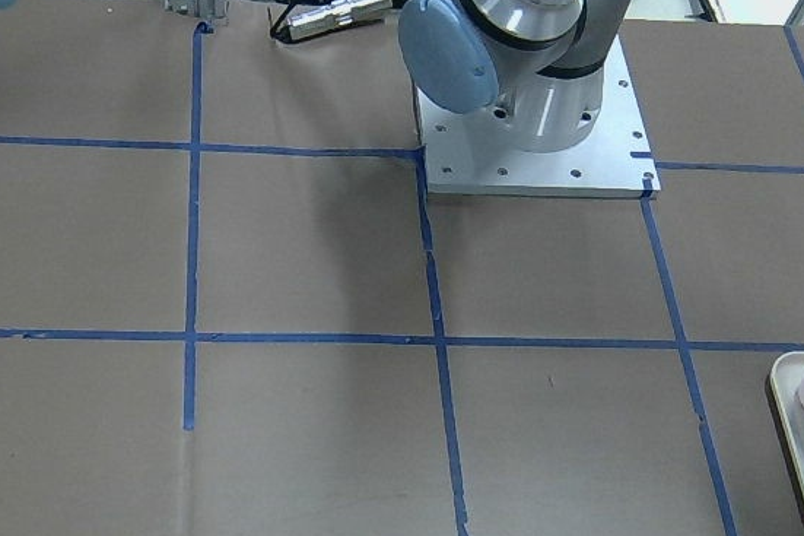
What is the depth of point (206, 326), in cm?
97.9
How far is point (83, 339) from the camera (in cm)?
96.2
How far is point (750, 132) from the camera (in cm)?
114.7
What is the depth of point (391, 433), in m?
0.933
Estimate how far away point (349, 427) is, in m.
0.936
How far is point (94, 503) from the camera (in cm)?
87.8
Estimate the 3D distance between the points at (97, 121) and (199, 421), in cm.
38.7
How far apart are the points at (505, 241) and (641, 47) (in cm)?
36.2
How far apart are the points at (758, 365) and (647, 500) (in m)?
0.200
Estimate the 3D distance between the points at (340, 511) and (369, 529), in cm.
3.1
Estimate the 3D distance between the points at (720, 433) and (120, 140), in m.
0.674
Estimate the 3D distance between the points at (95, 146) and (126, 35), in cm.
17.4
